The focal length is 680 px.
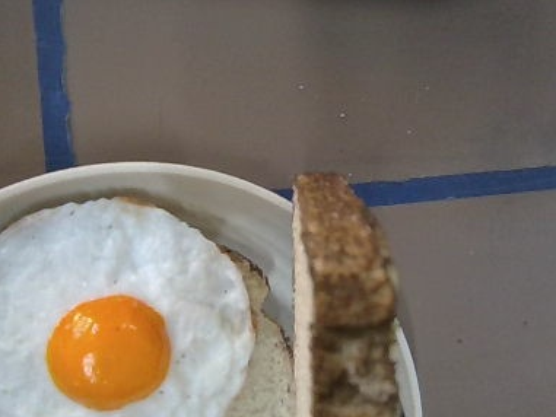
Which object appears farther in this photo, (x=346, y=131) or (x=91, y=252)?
(x=346, y=131)

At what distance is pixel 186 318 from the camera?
8.61 inches

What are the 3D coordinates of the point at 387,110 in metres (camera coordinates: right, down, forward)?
(0.043, -0.038, 0.262)

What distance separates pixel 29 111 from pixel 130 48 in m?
0.040

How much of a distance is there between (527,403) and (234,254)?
14.8 centimetres

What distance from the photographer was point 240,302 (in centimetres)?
22.7

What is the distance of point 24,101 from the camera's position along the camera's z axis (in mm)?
227

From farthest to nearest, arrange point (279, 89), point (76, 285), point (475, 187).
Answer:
point (475, 187) > point (279, 89) > point (76, 285)

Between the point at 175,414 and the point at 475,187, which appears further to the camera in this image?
the point at 475,187

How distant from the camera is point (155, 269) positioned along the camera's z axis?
0.216 meters

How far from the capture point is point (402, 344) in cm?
23.9

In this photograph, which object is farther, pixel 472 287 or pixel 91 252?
pixel 472 287

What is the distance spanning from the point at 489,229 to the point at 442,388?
0.222 ft

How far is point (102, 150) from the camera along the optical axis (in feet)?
0.770

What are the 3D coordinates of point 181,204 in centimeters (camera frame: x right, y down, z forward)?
(-3.2, -0.1, 22.5)

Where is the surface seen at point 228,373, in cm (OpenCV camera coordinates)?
(-1.6, 5.4, 22.5)

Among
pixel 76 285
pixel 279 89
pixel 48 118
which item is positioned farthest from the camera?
pixel 279 89

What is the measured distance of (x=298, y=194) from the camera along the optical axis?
15.7 cm

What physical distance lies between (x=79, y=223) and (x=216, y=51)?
0.079 m

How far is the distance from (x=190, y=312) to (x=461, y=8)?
0.525 ft

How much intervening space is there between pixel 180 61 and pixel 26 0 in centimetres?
5.3

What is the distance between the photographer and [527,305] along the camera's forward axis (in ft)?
0.933

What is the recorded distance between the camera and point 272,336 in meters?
0.244
